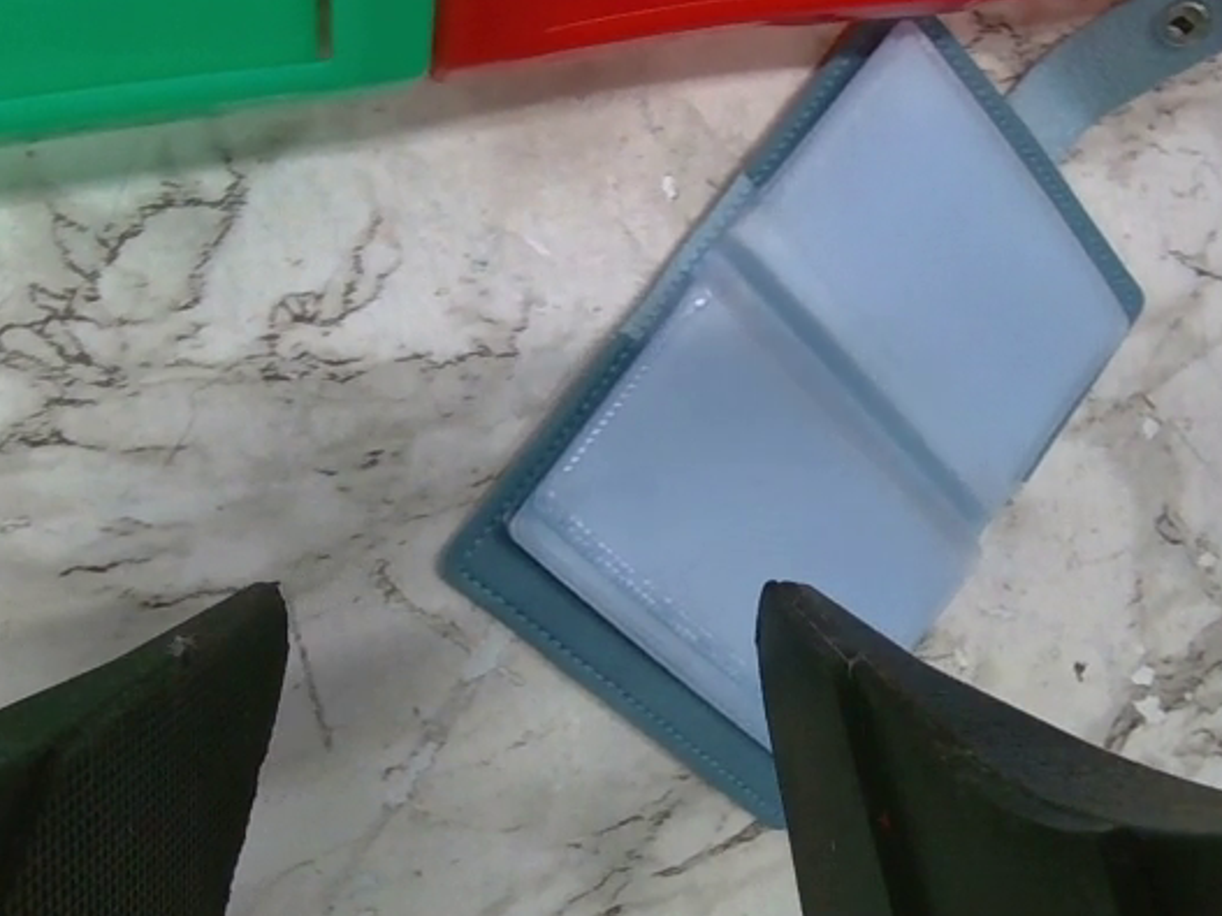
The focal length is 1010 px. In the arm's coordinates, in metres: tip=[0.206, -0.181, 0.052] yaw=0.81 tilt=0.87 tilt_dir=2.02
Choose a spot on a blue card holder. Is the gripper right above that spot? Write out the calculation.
Blue card holder: at (810, 418)
Spot straight below the gripper: (440, 561)
Error right in the picture ~ 0.081 m
Error up in the picture ~ 0.026 m
Picture right, in the arm's axes = (cos(yaw), sin(yaw)) = (cos(0.81), sin(0.81)) = (0.689, 0.724)
Picture up, in the arm's axes = (-sin(yaw), cos(yaw)) = (-0.724, 0.689)
Move = error right * picture right + error up * picture up = 0.081 * (0.689, 0.724) + 0.026 * (-0.724, 0.689) = (0.037, 0.077) m
New position = tip + move = (0.206, -0.181) + (0.037, 0.077) = (0.243, -0.104) m
Length of the move = sqrt(0.037**2 + 0.077**2) = 0.085 m
Lined up (within 0.02 m)? 0.085 >= 0.02, so no
